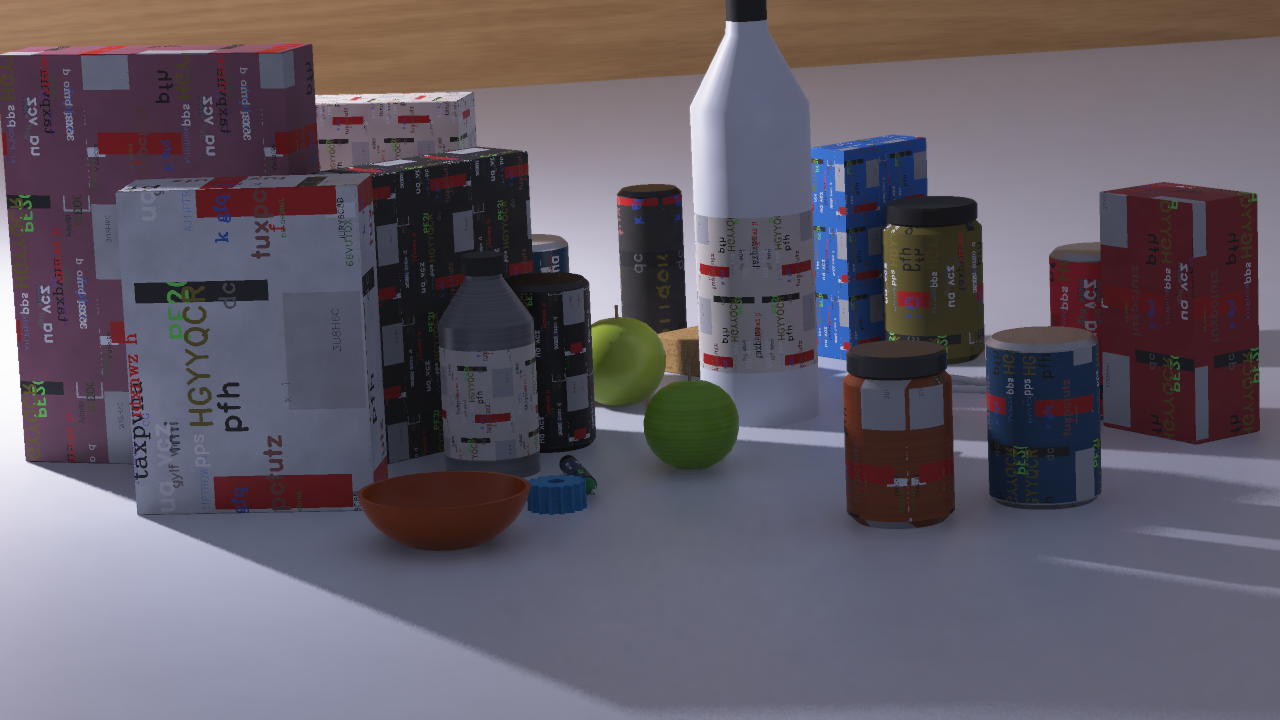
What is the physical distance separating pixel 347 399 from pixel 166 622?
306mm

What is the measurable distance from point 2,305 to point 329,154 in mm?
616

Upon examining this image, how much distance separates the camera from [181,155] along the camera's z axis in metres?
2.635

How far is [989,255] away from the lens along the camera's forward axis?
11.367ft

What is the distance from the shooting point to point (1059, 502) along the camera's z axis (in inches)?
95.54

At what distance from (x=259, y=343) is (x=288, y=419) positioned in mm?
55

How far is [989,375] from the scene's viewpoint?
2.439 metres

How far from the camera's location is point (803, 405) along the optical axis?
274.4 cm

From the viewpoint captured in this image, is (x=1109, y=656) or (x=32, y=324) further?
(x=32, y=324)

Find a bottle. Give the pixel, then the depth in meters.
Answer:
[755,226], 2.706 meters

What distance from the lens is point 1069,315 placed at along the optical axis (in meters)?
2.696

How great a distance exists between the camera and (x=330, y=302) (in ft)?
8.155

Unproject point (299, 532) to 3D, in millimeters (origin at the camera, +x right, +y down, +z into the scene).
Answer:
(-225, 114, 2456)

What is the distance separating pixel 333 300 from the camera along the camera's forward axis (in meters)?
2.485

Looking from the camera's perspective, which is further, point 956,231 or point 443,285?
point 956,231

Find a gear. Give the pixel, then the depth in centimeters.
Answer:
[557,494], 247.6 centimeters

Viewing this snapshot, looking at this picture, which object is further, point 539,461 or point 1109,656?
point 539,461

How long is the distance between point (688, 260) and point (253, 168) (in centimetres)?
94.4

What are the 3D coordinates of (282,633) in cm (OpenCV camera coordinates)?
(-21.1, 16.2, 219.7)
